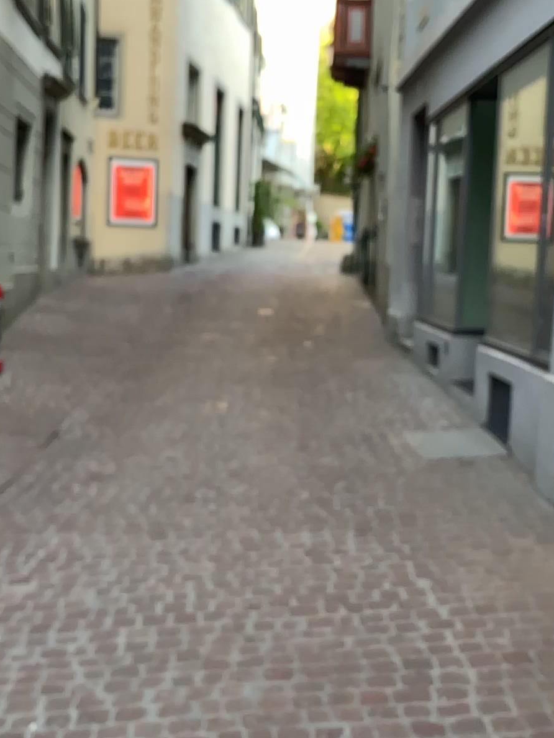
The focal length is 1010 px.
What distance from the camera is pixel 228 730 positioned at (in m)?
2.87

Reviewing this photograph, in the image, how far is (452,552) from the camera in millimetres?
4284

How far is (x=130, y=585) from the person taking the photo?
4.07 meters

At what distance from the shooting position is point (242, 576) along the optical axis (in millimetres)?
4120

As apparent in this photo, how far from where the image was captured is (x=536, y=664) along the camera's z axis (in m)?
3.19

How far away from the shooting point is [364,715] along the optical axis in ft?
9.57

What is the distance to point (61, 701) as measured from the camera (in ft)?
10.2

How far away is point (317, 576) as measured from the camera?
4.08 m
